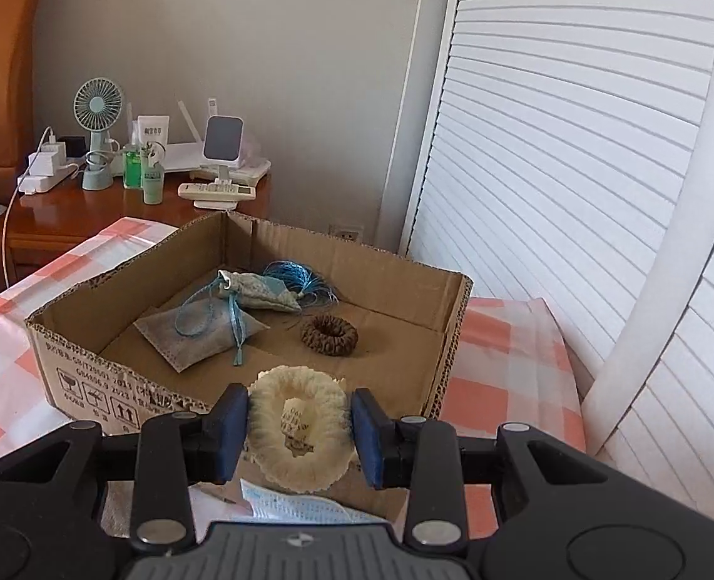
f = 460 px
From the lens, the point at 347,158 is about 41 inches away.
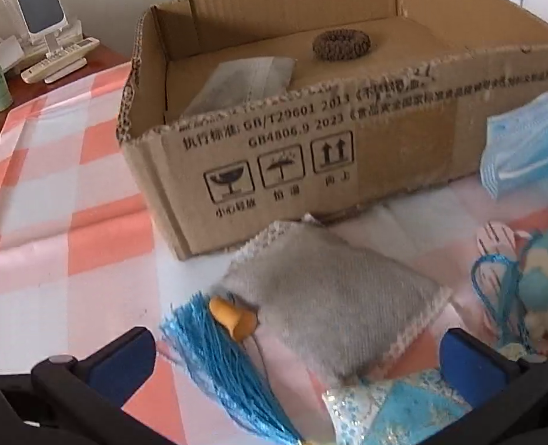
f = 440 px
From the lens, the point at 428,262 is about 8 inches away.
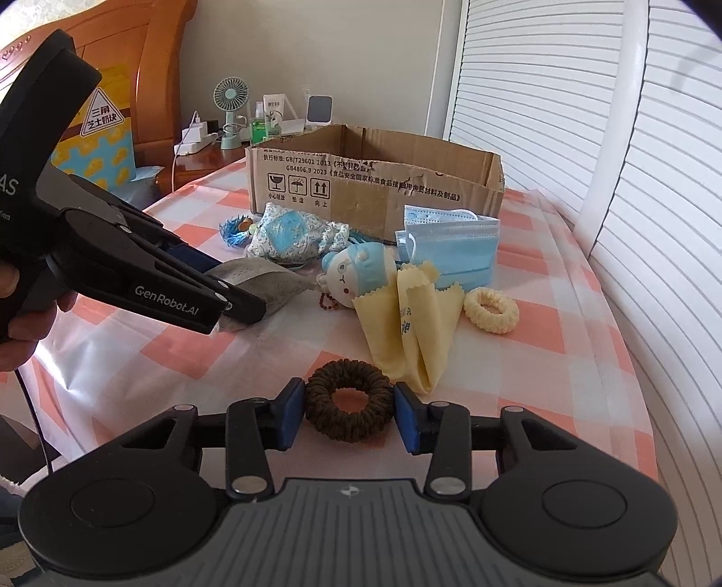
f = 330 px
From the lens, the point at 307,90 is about 33 inches away.
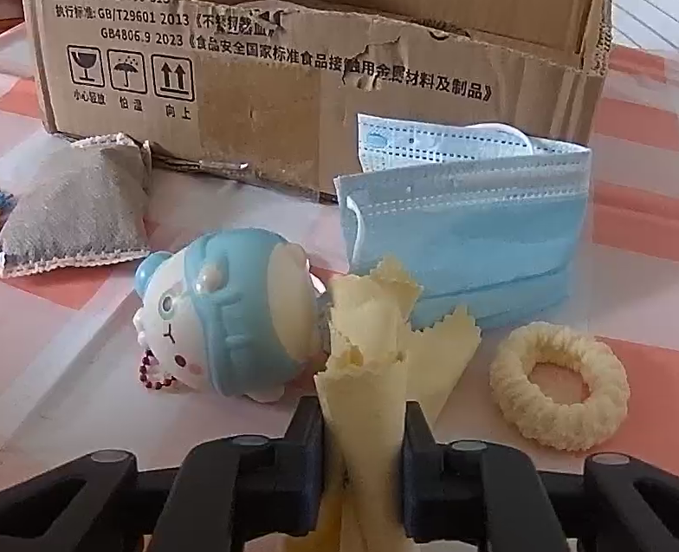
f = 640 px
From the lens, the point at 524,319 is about 8 inches away.
